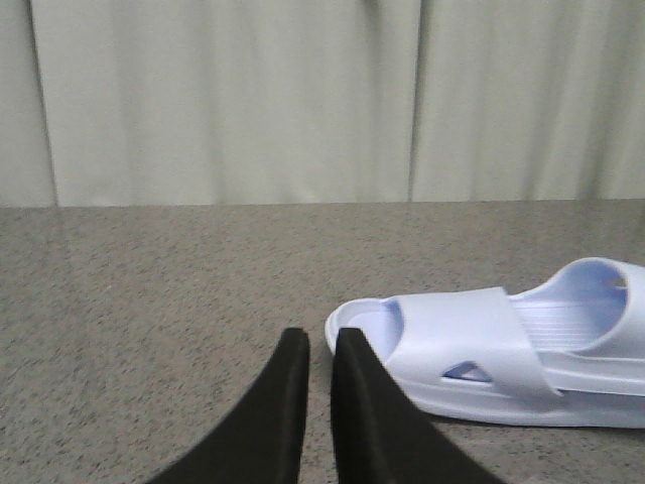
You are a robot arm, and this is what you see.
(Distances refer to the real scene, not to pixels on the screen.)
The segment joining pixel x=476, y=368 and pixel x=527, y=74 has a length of 48.6cm.
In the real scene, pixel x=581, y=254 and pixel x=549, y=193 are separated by 19.0cm, point to point.
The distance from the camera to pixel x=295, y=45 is 57.8cm.
